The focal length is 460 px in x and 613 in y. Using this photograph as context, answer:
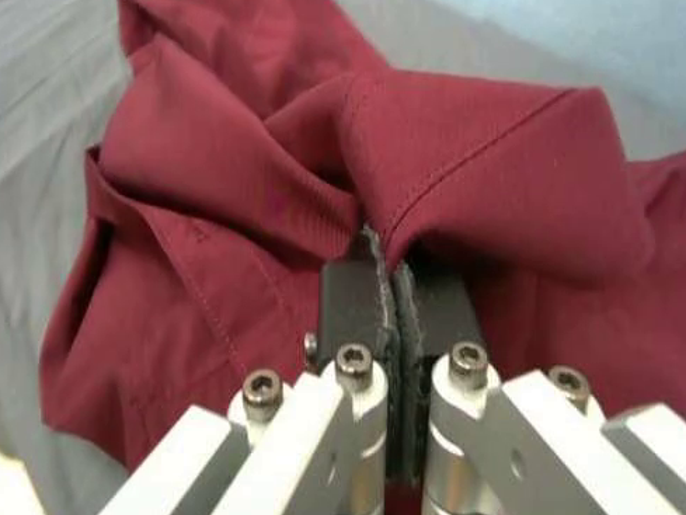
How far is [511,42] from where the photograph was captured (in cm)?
55.7

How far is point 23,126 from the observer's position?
380 mm

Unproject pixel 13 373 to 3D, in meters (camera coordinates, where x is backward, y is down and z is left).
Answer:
(-0.284, 0.056, 0.211)

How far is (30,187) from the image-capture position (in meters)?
0.35

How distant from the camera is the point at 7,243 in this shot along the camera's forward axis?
0.32 meters

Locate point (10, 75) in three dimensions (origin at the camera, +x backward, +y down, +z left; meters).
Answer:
(-0.414, -0.128, 0.311)

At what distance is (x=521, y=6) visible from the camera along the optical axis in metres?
0.56

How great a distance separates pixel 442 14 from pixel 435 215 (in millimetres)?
528

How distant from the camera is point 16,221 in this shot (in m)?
0.33

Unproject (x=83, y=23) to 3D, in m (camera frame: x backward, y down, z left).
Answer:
(-0.458, -0.181, 0.267)

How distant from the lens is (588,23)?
0.53 meters

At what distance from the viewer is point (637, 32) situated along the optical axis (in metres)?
0.50

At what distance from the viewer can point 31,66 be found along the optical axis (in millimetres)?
420

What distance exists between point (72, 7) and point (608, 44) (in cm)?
59.8
